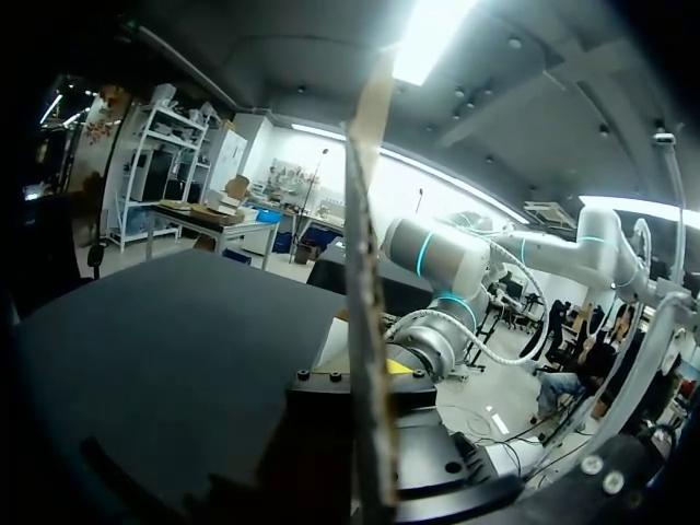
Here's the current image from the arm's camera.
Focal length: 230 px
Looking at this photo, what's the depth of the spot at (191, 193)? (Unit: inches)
About 104.0 in from the camera.
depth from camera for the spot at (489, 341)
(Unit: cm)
Roughly 290.5 cm.
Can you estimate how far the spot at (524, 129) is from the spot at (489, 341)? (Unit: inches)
About 129.5 in, straight-line.
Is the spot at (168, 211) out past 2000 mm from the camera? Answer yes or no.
No
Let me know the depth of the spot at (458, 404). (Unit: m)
Estimated at 1.410 m.
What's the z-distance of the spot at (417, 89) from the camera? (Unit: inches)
The spot at (417, 89) sits about 100.5 in away.
